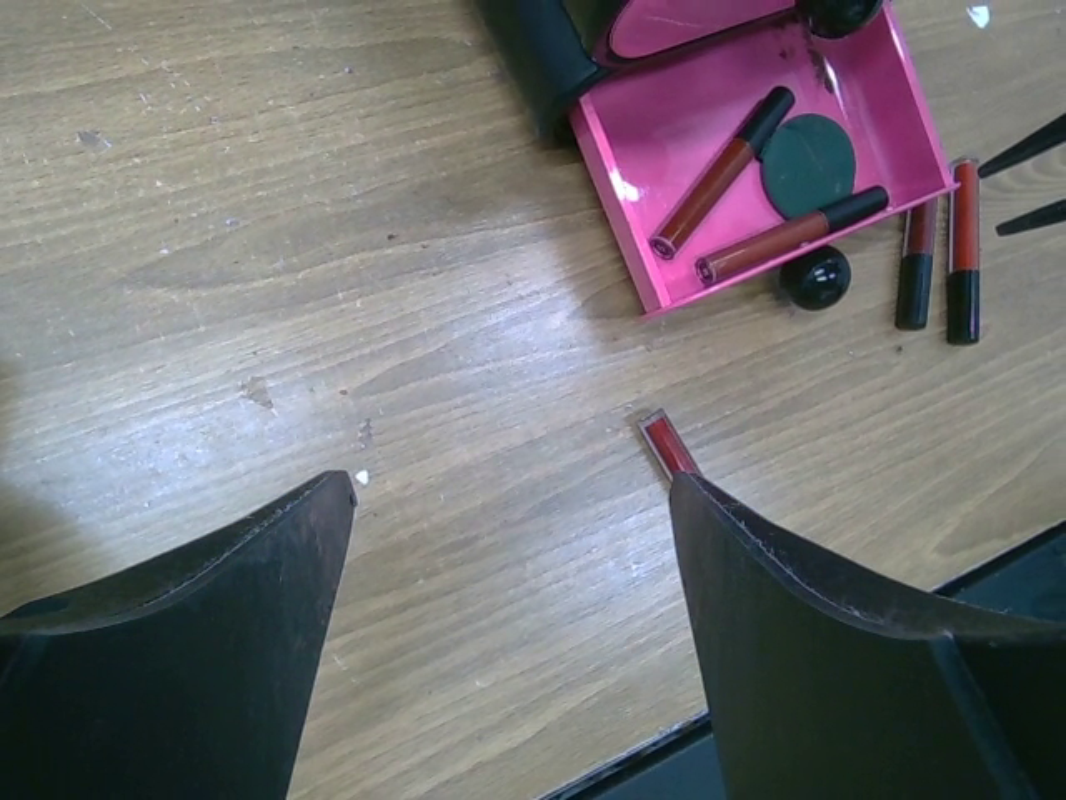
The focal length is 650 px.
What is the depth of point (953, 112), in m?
0.37
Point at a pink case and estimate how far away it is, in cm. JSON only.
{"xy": [653, 124], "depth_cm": 29.8}
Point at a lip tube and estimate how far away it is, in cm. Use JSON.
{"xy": [735, 259], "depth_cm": 29.3}
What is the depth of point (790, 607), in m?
0.08
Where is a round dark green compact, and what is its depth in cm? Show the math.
Location: (808, 159)
Opposite edges: (788, 122), (825, 204)
Apparent size = sqrt((825 - 788)^2 + (204 - 122)^2) = 90 px
Physical size ≈ 4.3 cm
Distance from the camera = focal length * physical size / apparent size = 650 * 4.3 / 90 = 31.1 cm
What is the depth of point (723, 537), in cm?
11.0
